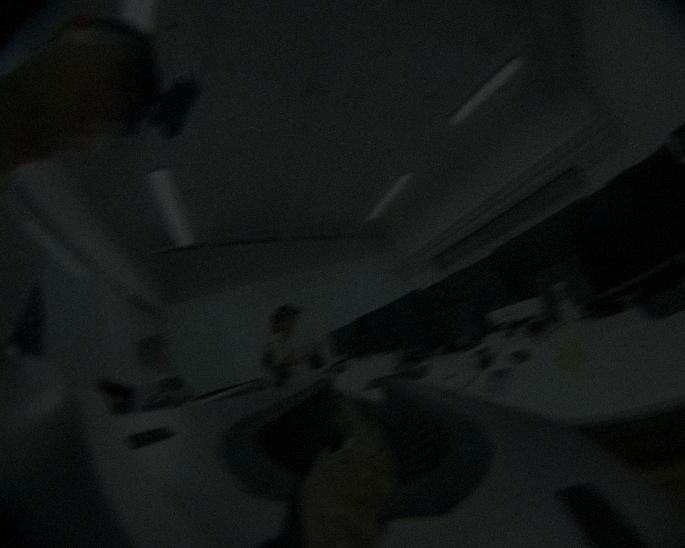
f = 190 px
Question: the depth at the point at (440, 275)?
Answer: 13.4 ft.

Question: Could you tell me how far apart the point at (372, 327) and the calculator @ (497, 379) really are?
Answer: 3.2 ft.

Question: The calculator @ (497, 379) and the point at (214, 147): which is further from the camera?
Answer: The point at (214, 147).

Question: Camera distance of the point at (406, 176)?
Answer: 8.5 ft.

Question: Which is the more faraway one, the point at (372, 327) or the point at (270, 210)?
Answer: The point at (270, 210).

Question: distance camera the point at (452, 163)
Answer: 9.4 ft.

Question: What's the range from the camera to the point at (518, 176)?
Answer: 6.4 ft.

